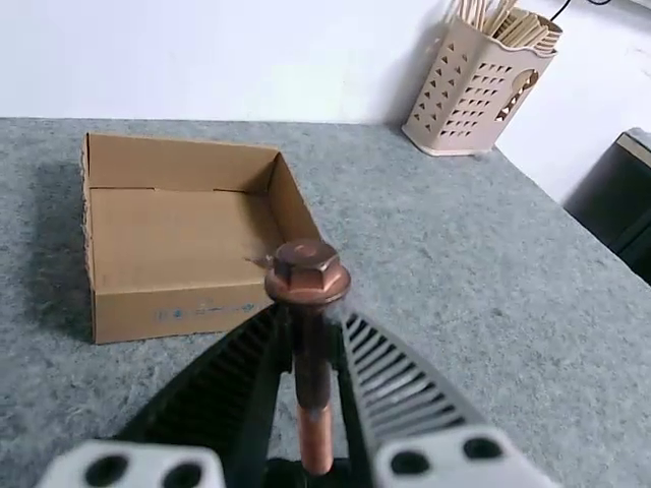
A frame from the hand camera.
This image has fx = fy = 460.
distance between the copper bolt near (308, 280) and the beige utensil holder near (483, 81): 0.538 meters
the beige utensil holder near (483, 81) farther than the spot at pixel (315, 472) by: 0.432 meters
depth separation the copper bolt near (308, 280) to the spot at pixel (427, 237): 0.390 meters
